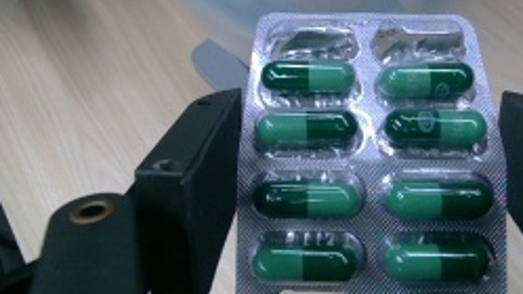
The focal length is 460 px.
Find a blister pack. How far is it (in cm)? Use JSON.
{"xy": [370, 208], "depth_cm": 8.1}
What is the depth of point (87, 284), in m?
0.049
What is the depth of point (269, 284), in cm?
7.9
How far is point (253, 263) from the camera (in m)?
0.079
